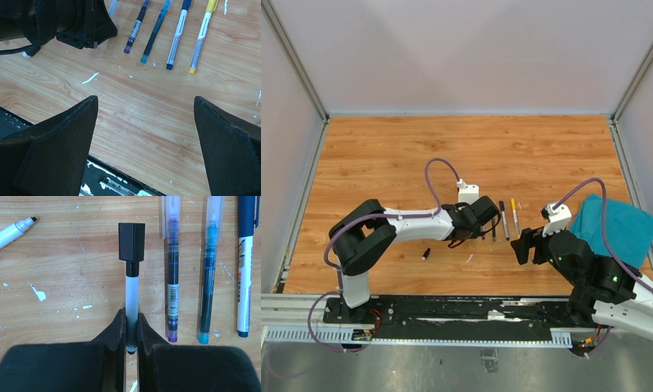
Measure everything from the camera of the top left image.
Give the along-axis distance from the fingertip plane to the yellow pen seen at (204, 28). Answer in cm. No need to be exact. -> About 16 cm, forward only.
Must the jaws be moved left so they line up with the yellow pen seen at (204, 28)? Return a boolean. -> False
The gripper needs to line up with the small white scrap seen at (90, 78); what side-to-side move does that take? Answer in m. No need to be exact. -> Around 0.09 m to the left.
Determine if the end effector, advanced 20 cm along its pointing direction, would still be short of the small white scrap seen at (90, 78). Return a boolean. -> False
